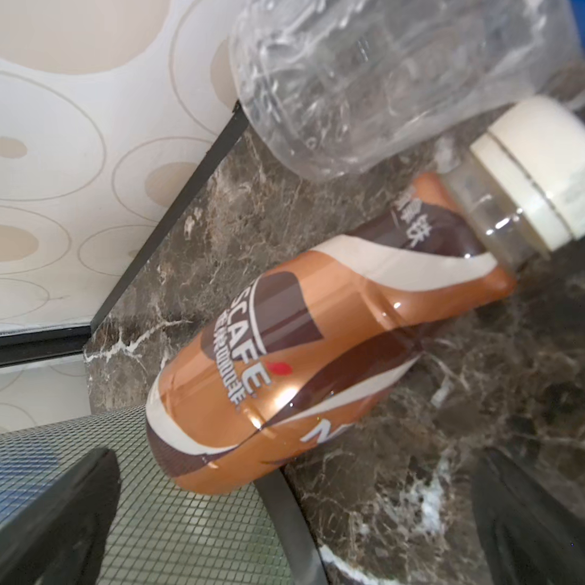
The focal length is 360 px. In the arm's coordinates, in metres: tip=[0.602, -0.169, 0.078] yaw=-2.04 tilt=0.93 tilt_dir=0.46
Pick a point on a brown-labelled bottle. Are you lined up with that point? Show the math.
Brown-labelled bottle: pixel (313, 344)
Going straight down, the gripper lands at: (403, 416)
Gap right in the picture ≈ 0.001 m
Gap up in the picture ≈ 0.031 m
Picture right, in the arm's axes = (cos(yaw), sin(yaw)) = (cos(-2.04), sin(-2.04)) = (-0.452, -0.892)
Picture up, in the arm's axes = (-sin(yaw), cos(yaw)) = (0.892, -0.452)
Move = gap right × picture right + gap up × picture up = 0.001 × (-0.452, -0.892) + 0.031 × (0.892, -0.452) = (0.027, -0.015) m
New position = tip + move = (0.602, -0.169) + (0.027, -0.015) = (0.629, -0.184) m
Distance to move = √(0.027² + (-0.015)²) = 0.031 m
Lined up (within 0.02 m)? 0.031 ≥ 0.02, so no
